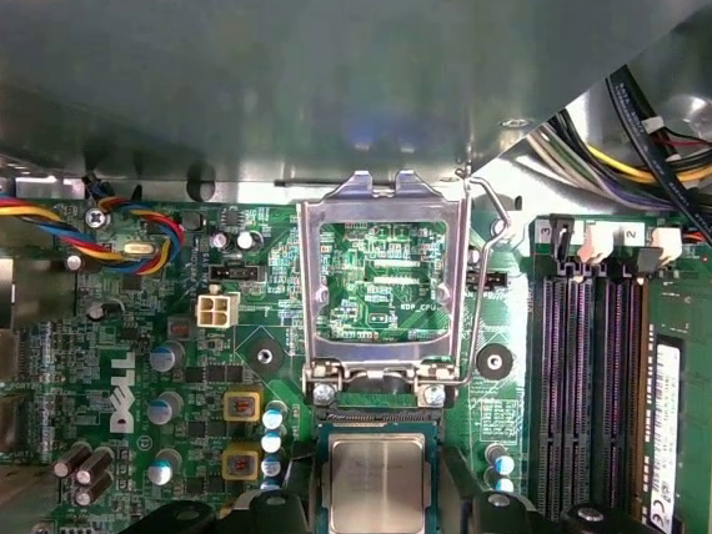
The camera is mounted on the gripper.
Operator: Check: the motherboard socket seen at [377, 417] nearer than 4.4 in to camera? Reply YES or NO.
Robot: NO
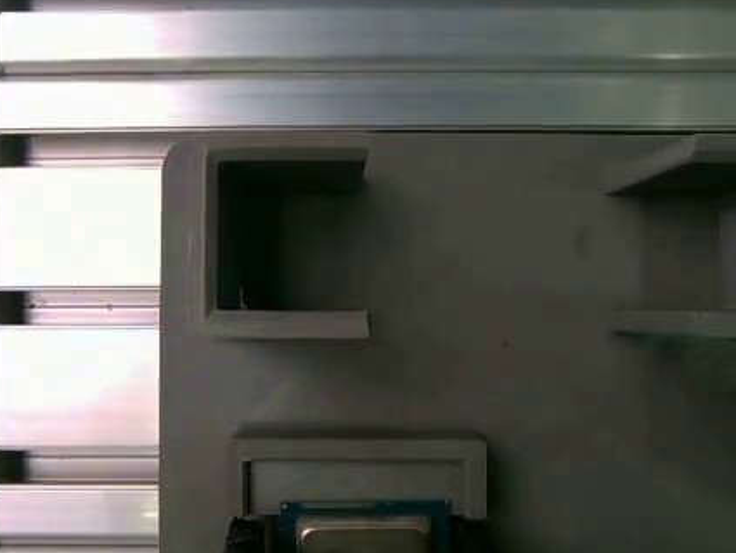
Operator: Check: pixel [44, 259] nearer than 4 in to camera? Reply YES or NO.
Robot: NO
